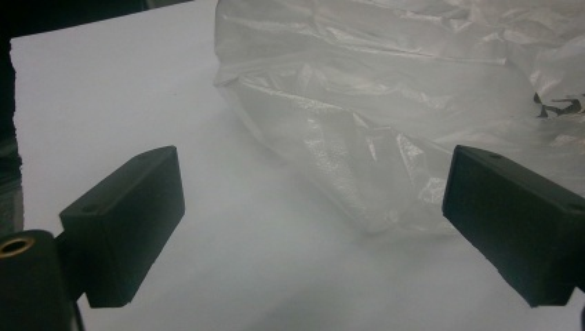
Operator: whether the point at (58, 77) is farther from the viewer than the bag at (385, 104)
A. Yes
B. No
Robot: A
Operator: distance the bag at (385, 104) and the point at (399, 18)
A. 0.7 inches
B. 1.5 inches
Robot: B
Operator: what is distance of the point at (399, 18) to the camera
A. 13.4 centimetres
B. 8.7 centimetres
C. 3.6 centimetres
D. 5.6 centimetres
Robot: A
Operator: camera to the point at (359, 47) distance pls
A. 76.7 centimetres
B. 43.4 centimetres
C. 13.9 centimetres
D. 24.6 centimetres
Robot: C
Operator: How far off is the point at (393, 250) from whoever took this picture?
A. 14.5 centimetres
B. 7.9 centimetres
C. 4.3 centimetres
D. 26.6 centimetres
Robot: A
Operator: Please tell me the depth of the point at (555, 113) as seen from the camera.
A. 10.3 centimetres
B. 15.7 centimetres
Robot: B
